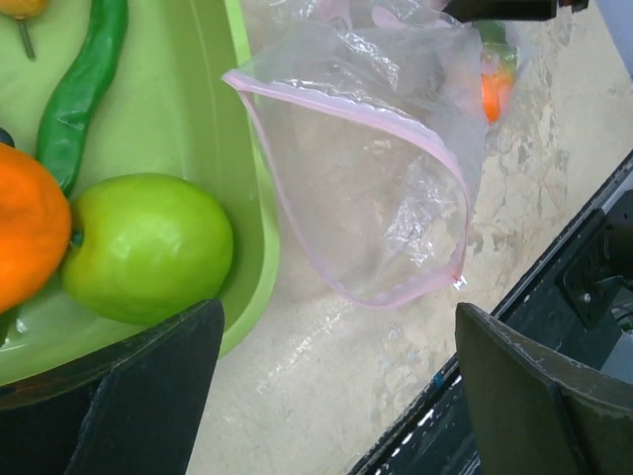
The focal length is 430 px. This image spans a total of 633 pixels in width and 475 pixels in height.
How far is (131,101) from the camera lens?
27.7 cm

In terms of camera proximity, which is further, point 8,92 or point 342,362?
point 342,362

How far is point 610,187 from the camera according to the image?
490 millimetres

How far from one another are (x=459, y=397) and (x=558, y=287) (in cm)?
16.8

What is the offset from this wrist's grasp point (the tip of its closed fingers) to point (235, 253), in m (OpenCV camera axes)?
(-0.052, -0.016, 0.096)

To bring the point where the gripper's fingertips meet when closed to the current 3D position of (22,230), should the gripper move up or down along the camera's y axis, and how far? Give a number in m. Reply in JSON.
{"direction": "up", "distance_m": 0.028}

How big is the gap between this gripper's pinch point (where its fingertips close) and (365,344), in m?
0.189

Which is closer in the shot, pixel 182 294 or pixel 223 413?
pixel 182 294

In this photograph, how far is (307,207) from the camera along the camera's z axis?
31.9 centimetres

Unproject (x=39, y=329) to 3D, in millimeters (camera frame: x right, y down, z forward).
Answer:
(-148, 49, 243)

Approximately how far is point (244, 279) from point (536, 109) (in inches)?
15.44

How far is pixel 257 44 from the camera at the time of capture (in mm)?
322

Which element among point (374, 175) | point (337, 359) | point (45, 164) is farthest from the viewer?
point (374, 175)

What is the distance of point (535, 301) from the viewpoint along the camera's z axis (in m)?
0.405

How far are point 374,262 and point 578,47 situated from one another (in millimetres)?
412

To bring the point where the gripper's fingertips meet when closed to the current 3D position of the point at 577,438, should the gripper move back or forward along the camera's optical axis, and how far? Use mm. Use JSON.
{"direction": "back", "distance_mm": 85}

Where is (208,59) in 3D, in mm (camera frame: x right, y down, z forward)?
(-63, -104, 257)

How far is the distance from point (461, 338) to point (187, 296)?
0.134 m

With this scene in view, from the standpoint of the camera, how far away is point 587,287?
427 millimetres

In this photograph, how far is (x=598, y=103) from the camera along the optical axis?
50.3cm

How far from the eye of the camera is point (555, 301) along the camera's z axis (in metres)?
0.415

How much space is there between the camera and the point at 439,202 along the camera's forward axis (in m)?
0.371

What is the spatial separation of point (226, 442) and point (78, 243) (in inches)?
6.14

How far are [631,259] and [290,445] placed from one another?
38.6cm

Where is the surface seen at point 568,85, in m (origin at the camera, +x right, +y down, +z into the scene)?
(0.301, -0.182, 0.481)

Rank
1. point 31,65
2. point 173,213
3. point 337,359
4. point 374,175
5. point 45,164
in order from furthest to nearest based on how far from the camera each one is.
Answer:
point 374,175 → point 337,359 → point 31,65 → point 45,164 → point 173,213
